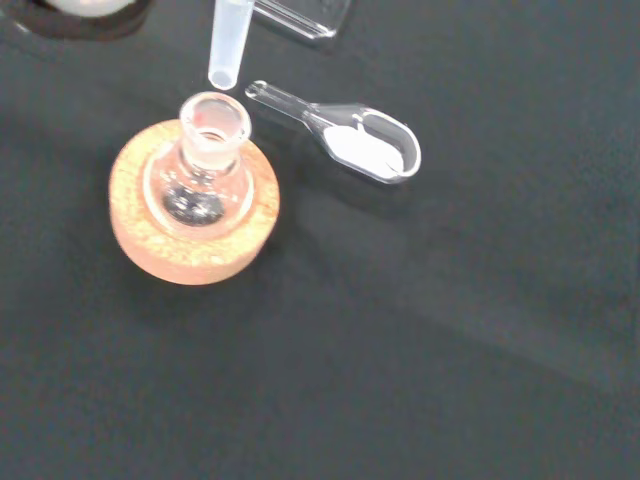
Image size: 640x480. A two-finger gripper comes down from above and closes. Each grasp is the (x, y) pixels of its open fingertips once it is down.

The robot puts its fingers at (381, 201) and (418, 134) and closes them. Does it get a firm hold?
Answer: Yes

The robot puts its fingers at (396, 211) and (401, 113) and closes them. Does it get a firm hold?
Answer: Yes

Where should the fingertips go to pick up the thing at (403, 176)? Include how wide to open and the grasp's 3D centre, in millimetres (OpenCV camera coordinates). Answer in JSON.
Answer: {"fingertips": [[282, 155], [303, 79]], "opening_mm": 55, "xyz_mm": [-17, -72, 351]}

